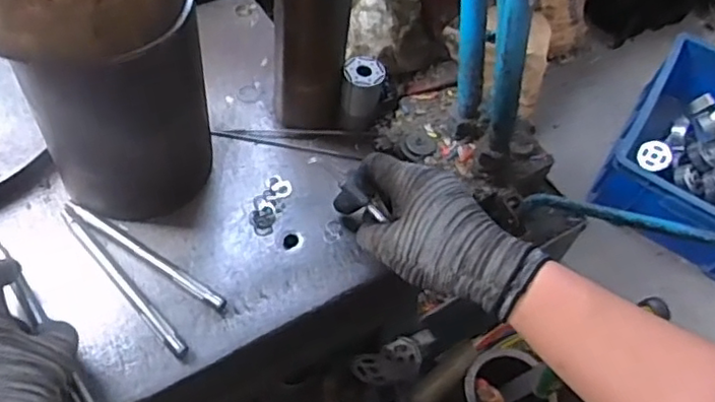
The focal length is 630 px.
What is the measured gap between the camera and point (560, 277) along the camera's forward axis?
432mm

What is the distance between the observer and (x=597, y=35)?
4.707 ft

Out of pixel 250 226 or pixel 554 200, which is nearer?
pixel 250 226

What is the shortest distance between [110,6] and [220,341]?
25.5 centimetres

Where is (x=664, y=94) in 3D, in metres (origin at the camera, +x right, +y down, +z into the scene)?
(0.561, -0.195, 1.165)

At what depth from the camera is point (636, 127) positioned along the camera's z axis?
1150 mm

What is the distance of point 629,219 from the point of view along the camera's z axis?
21.28 inches

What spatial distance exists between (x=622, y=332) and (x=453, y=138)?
36.8cm

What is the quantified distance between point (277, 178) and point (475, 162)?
0.248 m

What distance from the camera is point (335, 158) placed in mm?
592

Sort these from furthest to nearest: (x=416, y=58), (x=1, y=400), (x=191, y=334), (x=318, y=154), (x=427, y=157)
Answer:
(x=416, y=58)
(x=427, y=157)
(x=318, y=154)
(x=191, y=334)
(x=1, y=400)

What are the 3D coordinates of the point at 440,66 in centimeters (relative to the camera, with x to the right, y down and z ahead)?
(10.7, -17.5, 81.5)

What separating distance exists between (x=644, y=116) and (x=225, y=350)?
3.096 feet

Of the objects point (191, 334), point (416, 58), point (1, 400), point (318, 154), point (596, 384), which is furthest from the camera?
point (416, 58)

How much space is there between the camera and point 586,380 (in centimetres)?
41.8

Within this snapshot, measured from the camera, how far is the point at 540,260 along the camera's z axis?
43.7cm

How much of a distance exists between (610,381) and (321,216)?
10.26 inches

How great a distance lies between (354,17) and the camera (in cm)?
75.7

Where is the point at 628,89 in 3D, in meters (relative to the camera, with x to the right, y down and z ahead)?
(0.554, -0.229, 1.304)

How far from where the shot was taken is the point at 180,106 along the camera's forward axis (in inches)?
19.00

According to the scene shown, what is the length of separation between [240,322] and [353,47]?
1.285ft

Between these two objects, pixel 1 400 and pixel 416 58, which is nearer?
pixel 1 400

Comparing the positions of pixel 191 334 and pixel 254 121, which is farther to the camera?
pixel 254 121
